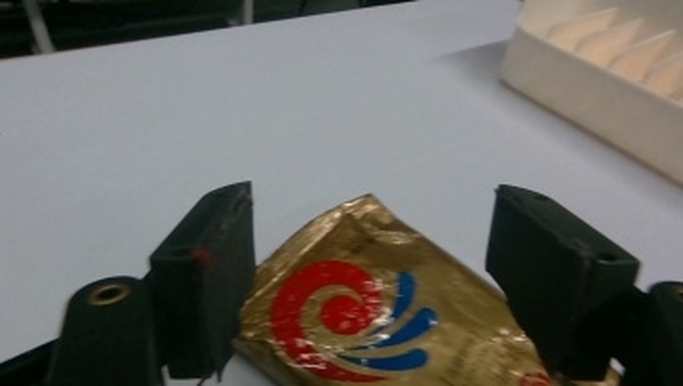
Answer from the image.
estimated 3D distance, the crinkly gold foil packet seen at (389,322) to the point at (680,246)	8 in.
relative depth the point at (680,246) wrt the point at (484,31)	-9 in.
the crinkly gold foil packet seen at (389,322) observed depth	6 in.
